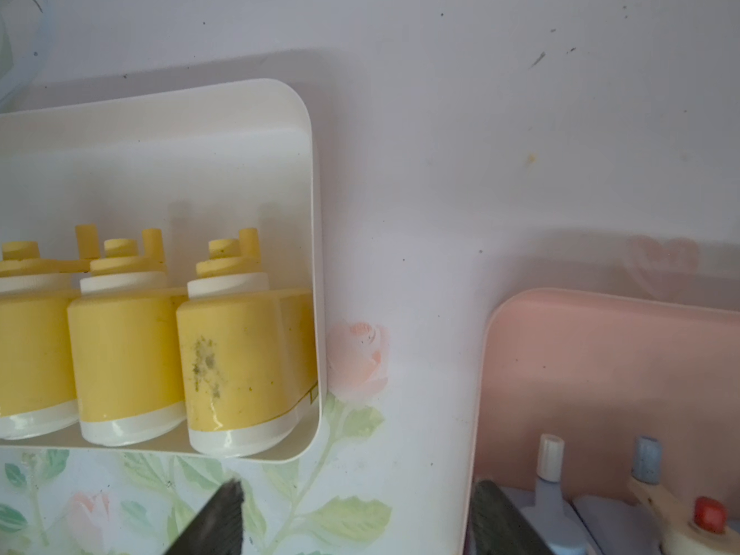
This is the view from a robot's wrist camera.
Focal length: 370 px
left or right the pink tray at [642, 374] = right
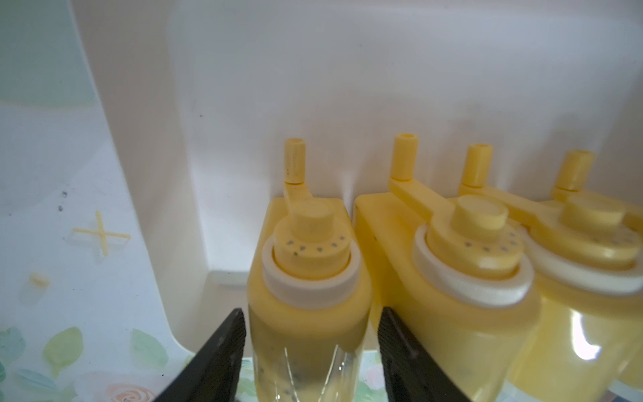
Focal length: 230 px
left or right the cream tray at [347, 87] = right
